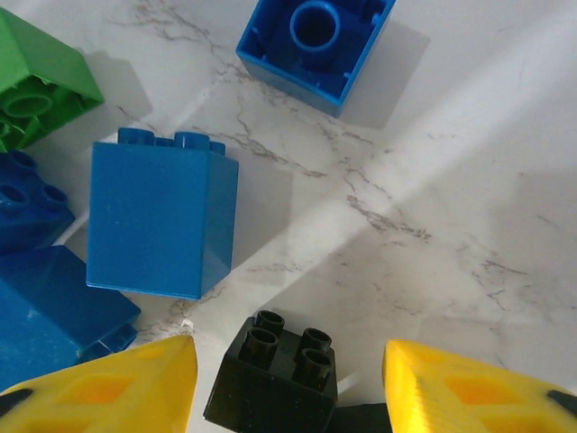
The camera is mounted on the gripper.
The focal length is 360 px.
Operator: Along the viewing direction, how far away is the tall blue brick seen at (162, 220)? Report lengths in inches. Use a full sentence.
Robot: The camera sees the tall blue brick seen at (162, 220) at a depth of 3.6 inches.
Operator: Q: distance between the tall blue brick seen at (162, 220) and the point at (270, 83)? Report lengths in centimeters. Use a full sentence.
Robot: The segment joining the tall blue brick seen at (162, 220) and the point at (270, 83) has a length of 5.4 centimeters.
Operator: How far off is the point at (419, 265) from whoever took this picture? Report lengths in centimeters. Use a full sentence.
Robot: From the viewpoint of this photo, the point at (419, 265) is 11.6 centimeters away.
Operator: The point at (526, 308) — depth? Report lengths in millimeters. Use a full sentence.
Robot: The distance from the camera to the point at (526, 308) is 114 millimeters.
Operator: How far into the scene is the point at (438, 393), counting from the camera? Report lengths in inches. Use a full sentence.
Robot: The distance from the camera to the point at (438, 393) is 2.5 inches.
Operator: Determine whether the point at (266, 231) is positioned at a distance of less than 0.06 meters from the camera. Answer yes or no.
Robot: no
